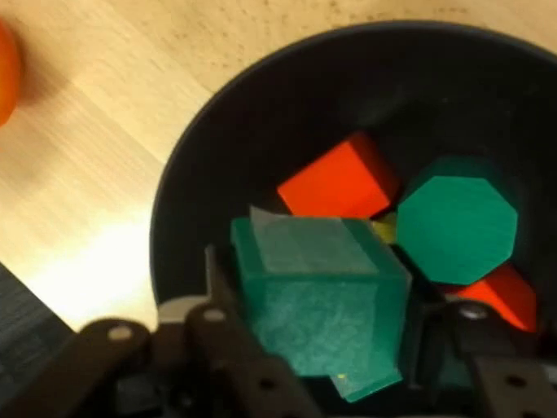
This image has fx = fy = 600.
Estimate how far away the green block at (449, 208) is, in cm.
19.7
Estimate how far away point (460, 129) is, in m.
0.219
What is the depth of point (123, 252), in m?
0.314
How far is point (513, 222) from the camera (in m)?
0.192
